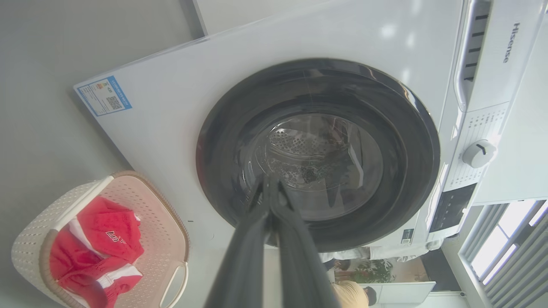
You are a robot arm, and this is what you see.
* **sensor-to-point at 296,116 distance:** 383 millimetres
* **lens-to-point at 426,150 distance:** 365 millimetres
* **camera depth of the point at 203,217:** 634 millimetres
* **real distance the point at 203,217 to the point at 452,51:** 673 millimetres
